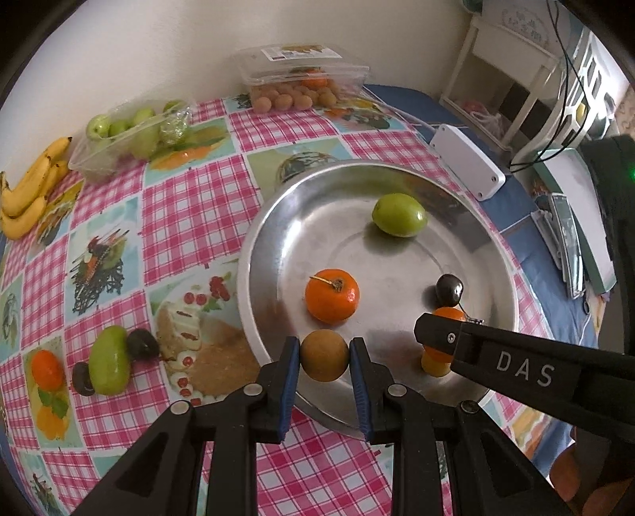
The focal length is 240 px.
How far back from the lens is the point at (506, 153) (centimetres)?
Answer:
36.7cm
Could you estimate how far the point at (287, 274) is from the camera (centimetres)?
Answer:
18.8cm
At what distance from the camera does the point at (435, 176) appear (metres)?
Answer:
0.271m
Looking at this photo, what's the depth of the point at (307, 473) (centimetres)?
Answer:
13.2cm
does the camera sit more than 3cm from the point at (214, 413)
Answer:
yes
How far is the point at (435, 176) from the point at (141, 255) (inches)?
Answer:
13.6in
